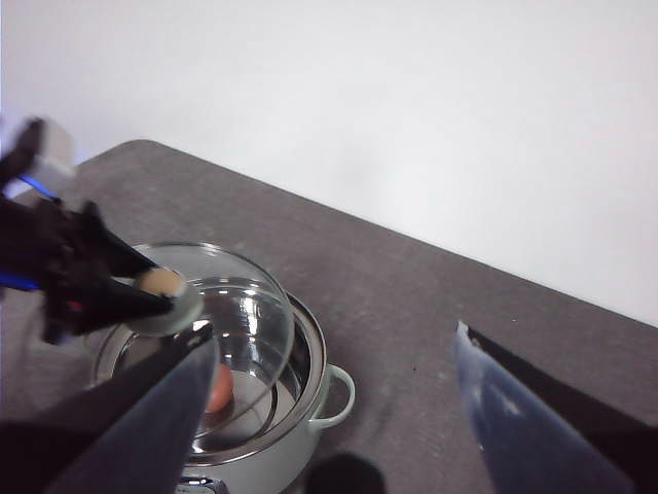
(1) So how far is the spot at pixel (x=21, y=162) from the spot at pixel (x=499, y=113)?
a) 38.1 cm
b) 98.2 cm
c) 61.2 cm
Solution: c
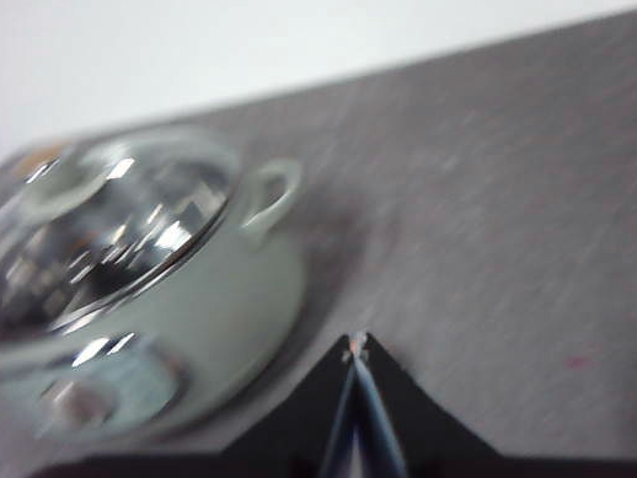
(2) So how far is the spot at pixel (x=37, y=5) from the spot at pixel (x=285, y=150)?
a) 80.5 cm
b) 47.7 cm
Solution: b
